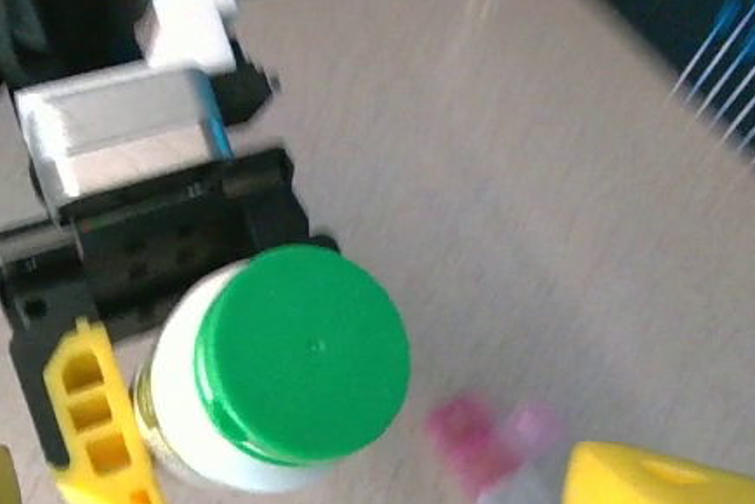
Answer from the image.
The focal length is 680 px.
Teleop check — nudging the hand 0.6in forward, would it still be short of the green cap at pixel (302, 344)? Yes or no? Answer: Yes
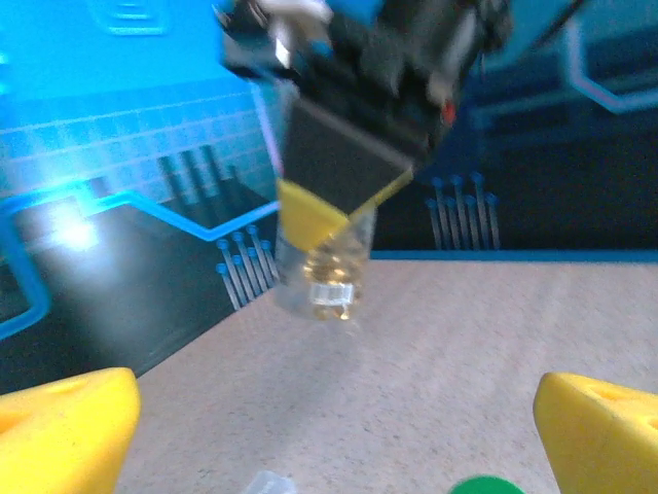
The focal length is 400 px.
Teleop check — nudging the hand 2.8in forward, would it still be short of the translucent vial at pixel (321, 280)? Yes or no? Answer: Yes
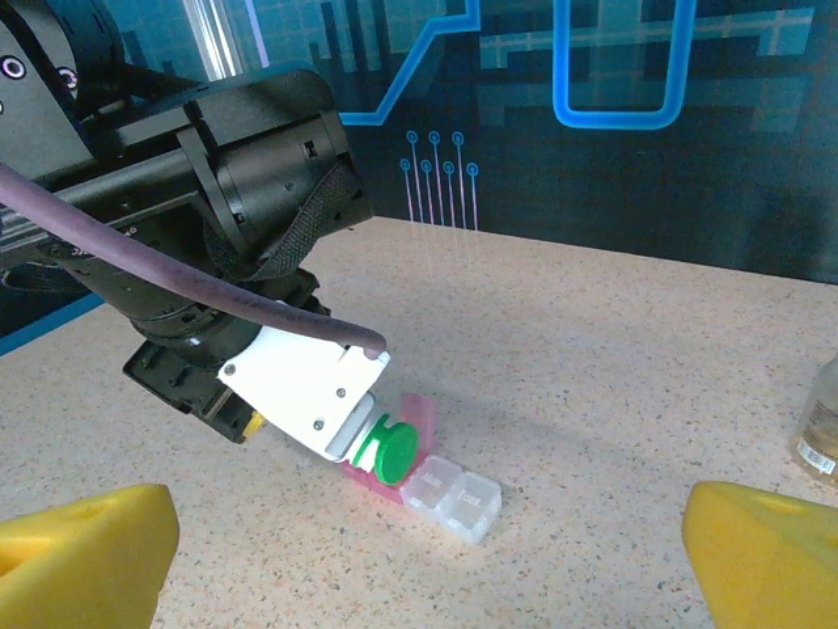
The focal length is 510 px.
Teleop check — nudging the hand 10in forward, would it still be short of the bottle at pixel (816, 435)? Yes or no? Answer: No
